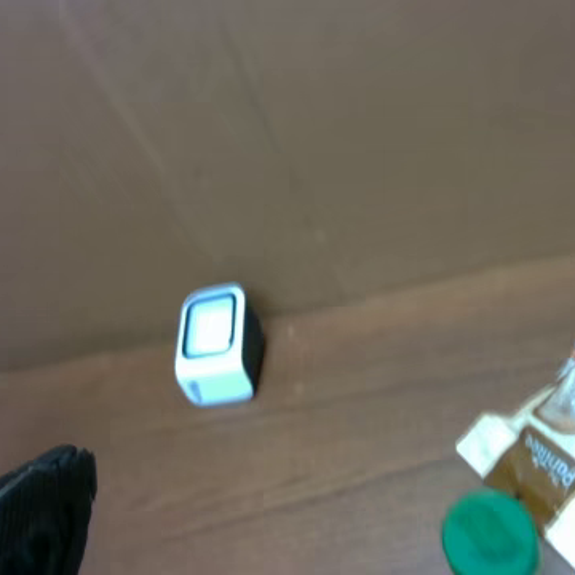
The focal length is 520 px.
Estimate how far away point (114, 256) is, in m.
0.701
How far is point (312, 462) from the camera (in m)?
0.545
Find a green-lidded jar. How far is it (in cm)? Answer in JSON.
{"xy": [491, 540], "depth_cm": 35.2}
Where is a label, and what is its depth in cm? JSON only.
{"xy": [537, 473], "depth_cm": 43.9}
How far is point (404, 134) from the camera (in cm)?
56.3
